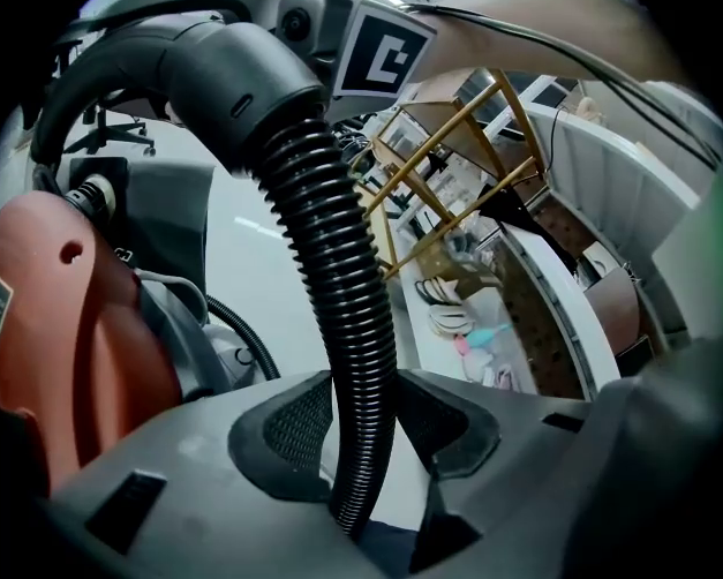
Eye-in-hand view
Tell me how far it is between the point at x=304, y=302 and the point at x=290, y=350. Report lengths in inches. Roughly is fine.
6 in
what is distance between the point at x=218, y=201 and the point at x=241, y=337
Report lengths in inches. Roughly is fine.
24 in
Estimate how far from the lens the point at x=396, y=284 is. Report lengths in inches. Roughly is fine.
35 in
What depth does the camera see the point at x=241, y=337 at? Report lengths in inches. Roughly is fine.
13 in
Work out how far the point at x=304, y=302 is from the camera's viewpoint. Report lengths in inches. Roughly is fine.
22 in
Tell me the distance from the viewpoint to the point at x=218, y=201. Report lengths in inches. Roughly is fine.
22 in
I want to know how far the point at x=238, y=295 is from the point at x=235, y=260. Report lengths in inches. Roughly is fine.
5 in
